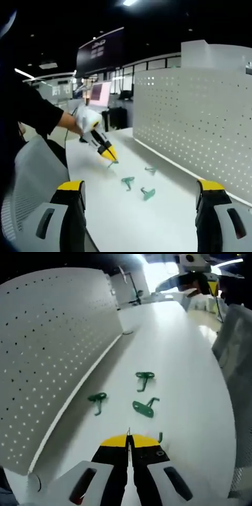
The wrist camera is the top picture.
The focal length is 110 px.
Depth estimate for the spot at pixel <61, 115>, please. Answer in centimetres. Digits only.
34.5
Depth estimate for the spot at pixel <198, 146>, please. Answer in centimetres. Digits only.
30.3
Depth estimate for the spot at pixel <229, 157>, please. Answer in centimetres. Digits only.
20.7
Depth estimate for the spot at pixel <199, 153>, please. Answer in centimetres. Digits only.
30.1
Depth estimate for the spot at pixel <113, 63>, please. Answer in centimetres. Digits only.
67.5
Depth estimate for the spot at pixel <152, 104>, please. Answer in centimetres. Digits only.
46.8
